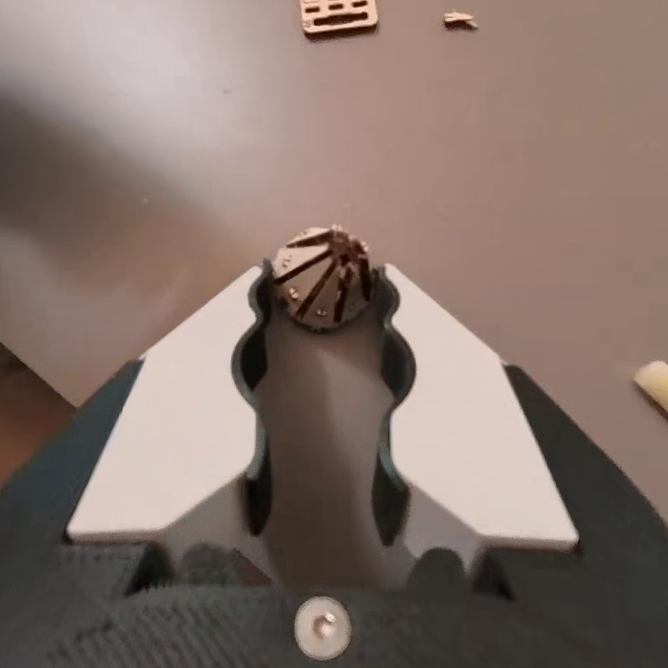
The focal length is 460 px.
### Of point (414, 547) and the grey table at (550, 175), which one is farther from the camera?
the grey table at (550, 175)

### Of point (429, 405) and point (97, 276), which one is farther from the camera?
point (97, 276)

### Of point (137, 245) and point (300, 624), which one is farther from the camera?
point (137, 245)

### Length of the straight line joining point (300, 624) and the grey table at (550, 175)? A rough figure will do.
162 mm

